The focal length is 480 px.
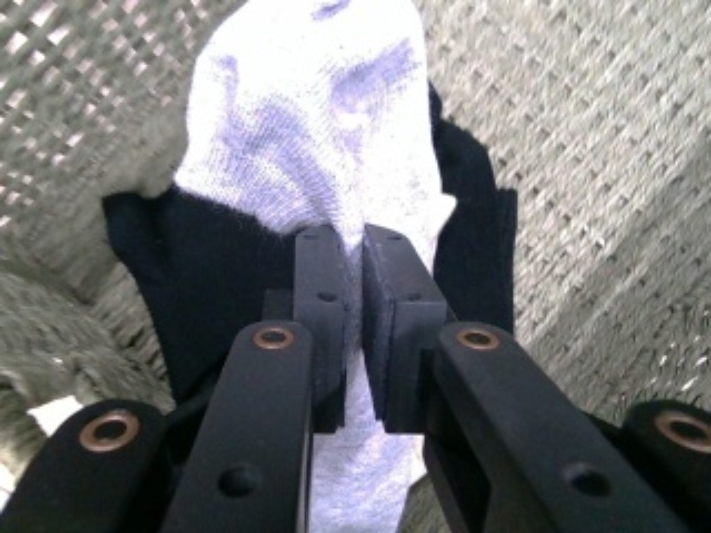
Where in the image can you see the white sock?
[323,134]

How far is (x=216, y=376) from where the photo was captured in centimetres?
19.4

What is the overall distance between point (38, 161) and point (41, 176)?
0.40 inches

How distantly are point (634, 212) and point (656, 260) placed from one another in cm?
2.5

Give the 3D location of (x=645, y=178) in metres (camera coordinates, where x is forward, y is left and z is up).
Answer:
(0.237, -0.135, 0.041)

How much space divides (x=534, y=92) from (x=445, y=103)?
0.141 feet

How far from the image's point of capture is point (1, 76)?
5.89 inches

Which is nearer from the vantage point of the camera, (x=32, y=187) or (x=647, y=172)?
(x=32, y=187)

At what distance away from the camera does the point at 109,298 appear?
21.7cm

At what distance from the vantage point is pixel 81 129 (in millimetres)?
199

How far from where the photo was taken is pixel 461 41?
0.238 meters

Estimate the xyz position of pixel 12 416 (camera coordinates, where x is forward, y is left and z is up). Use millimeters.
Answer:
(113, 86, -37)

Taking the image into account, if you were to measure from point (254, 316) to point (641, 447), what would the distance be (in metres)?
0.159

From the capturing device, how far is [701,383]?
188mm

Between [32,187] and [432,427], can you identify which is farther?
[32,187]

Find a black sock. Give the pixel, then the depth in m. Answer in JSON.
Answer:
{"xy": [189, 276], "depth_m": 0.205}

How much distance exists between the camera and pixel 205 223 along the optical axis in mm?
211

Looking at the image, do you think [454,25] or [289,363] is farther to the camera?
[454,25]

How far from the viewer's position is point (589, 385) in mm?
228
